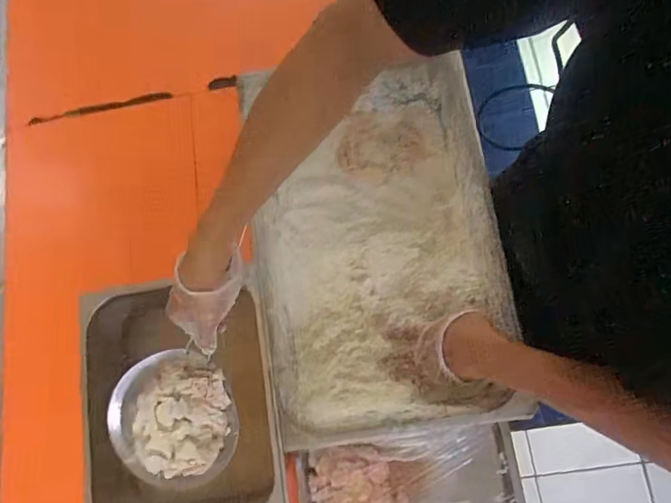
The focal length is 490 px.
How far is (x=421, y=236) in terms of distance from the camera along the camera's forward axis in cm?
77.8

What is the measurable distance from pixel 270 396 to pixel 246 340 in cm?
14.9

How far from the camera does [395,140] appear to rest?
0.792 metres

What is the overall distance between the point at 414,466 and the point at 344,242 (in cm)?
34.9

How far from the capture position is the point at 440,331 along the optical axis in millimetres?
643

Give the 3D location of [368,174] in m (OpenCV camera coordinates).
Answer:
(0.053, -0.126, 0.792)

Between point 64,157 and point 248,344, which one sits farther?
point 64,157

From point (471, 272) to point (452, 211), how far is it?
0.096m

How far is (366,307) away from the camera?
73.6cm

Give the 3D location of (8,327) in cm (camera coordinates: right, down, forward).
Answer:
(-50.7, 11.8, 75.8)

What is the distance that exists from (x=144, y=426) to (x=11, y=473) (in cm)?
31.4

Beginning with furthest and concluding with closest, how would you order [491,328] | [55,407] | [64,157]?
[64,157] > [55,407] > [491,328]

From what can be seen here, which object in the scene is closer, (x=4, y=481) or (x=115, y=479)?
(x=115, y=479)

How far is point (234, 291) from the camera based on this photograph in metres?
0.547

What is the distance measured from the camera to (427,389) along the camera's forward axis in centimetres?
70.4

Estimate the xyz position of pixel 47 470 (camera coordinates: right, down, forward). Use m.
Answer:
(-0.449, 0.343, 0.762)

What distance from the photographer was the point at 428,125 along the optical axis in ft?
2.602

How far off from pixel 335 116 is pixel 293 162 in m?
0.066

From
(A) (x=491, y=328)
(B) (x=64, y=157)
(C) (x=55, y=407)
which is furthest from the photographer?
(B) (x=64, y=157)

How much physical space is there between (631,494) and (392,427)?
1223 millimetres

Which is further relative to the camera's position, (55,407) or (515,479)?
(55,407)

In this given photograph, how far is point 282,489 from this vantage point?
0.575 m

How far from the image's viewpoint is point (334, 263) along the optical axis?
78.5 cm
